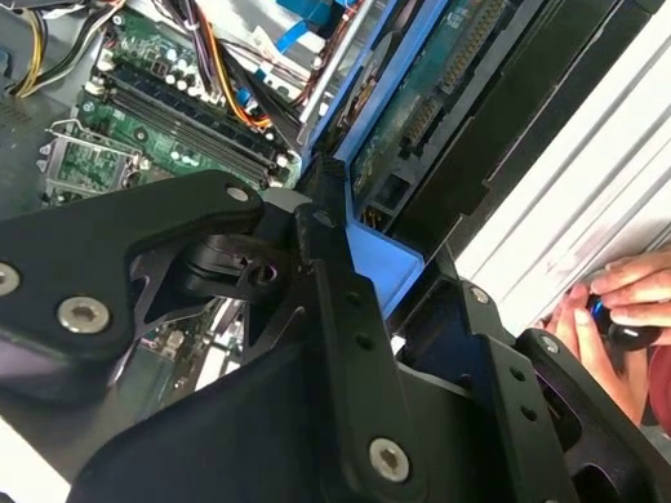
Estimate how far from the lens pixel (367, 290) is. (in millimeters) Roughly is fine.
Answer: 97 mm
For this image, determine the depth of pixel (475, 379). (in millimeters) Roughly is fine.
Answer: 98 mm
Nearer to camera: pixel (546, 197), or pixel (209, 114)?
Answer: pixel (209, 114)
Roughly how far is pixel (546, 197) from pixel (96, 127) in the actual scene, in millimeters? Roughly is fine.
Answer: 380 mm
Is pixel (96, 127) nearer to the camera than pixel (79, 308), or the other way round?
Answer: pixel (79, 308)
